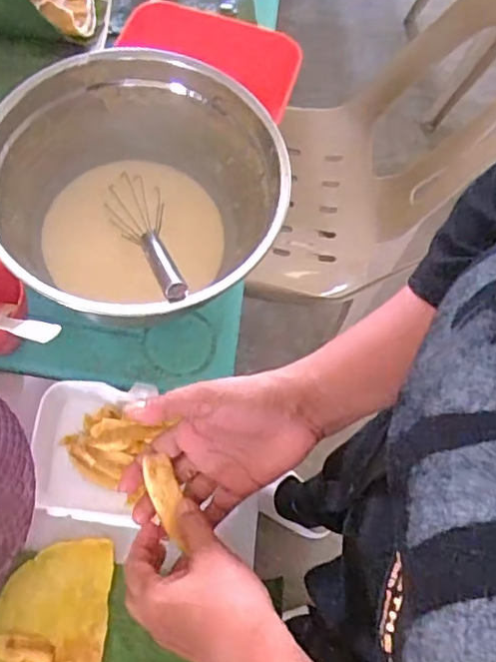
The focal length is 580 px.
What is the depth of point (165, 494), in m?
0.419
